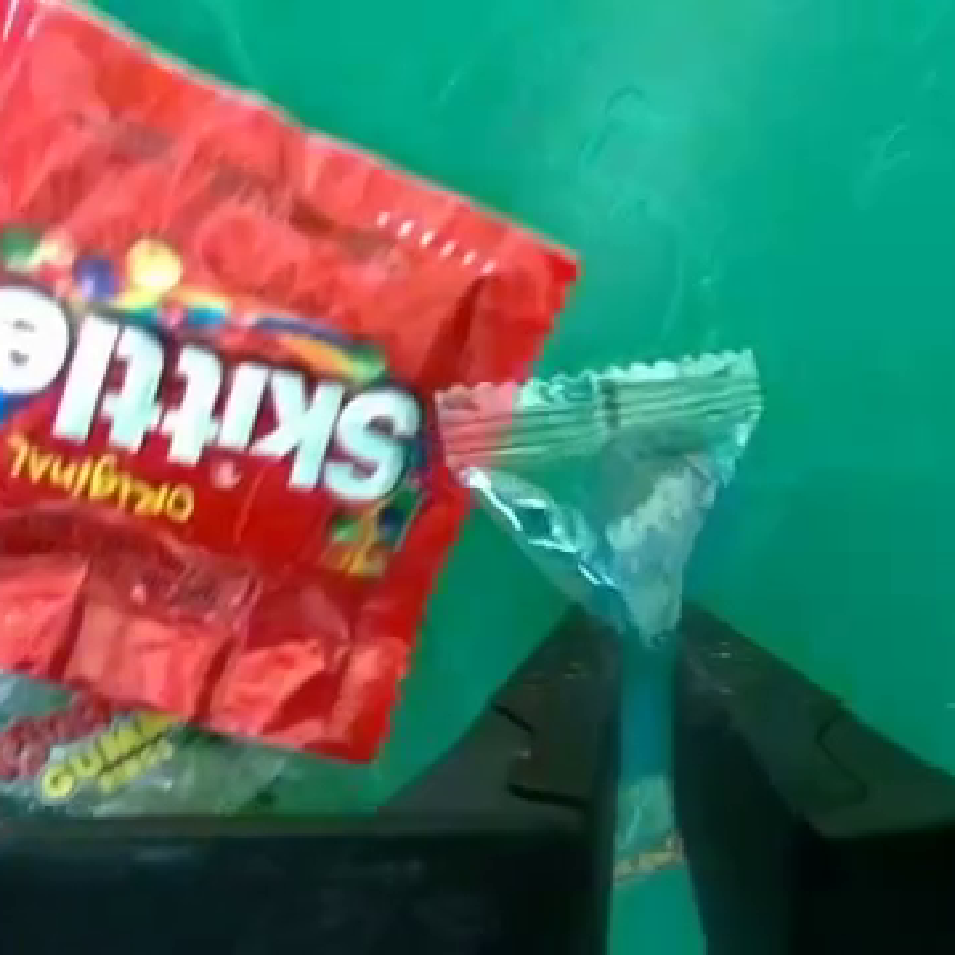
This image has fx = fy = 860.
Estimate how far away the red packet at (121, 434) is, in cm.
10.0
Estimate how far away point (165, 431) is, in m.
0.099
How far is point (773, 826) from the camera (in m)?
0.063
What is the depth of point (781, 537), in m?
0.131
